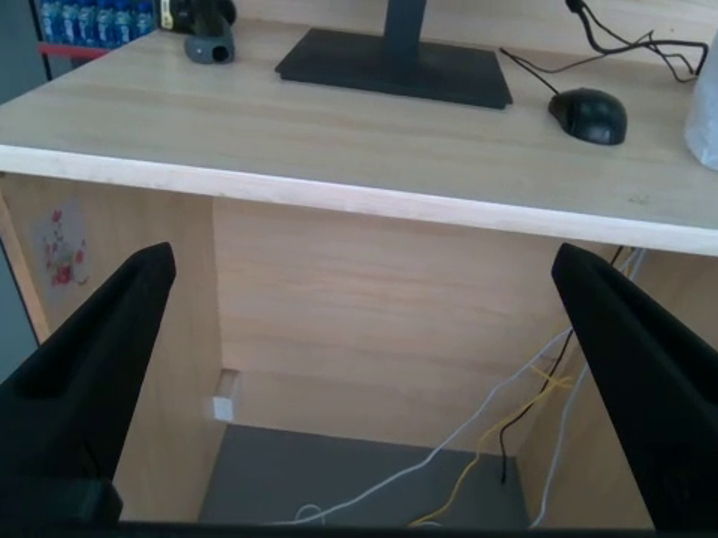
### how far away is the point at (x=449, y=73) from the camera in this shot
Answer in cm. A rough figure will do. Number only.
49

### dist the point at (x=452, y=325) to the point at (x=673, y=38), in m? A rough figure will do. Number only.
0.55

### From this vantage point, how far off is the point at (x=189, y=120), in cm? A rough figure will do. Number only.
35

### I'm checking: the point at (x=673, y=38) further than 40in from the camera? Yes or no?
No

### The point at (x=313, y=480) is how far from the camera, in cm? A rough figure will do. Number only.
108

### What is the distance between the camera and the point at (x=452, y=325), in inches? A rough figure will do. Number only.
37

